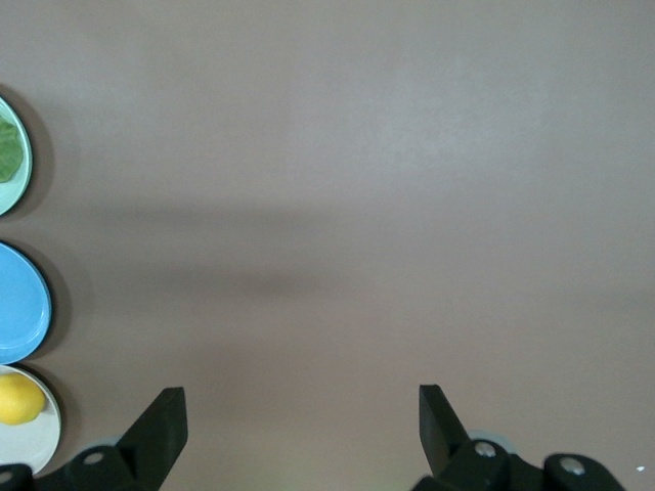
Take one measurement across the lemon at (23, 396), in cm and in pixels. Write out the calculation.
Actual size ≈ 6.7 cm
Edges: (23, 375), (23, 422)
Size in the image = 422 - 375 = 47 px
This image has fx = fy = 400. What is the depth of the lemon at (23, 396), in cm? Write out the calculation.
Distance from the camera = focal length × actual size / size in the image = 400 × 6.7 / 47 = 57.0 cm
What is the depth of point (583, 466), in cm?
9.3
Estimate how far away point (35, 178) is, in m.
0.561
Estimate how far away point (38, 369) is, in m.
0.618
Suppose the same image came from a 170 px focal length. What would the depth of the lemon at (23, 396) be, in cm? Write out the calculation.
Distance from the camera = focal length × actual size / size in the image = 170 × 6.7 / 47 = 24.2 cm
